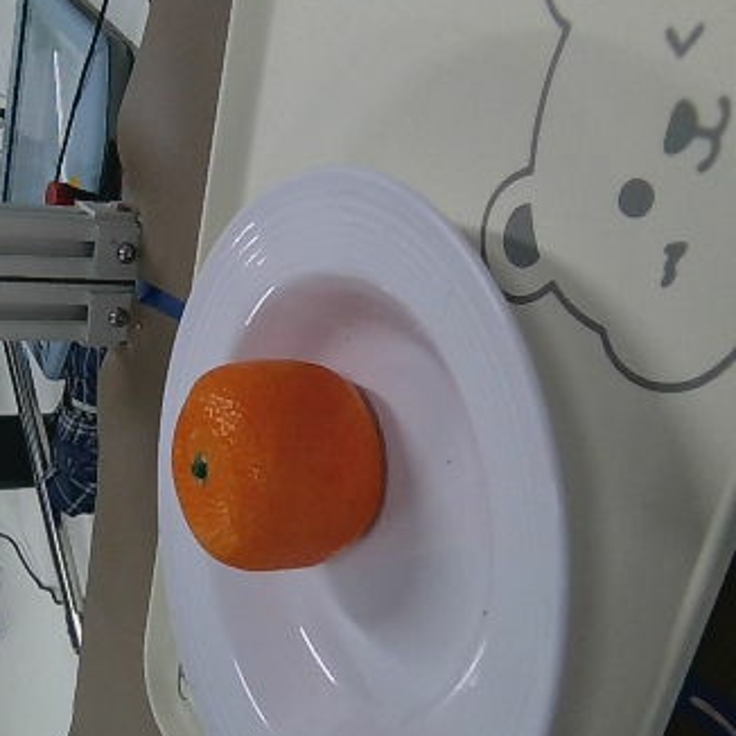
Edge to edge, the orange spans 0.07 m.
